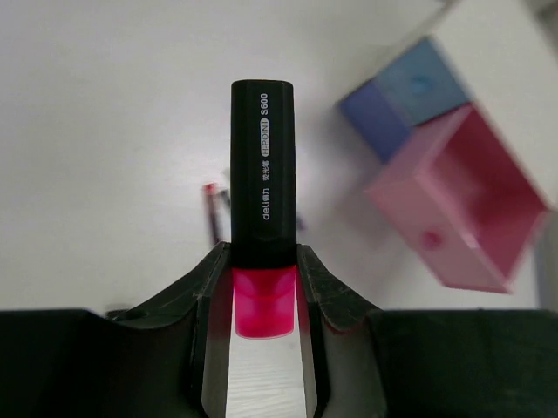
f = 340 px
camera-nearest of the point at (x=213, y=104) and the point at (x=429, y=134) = point at (x=429, y=134)
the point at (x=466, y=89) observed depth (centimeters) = 32.8
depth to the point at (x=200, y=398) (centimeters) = 7.3
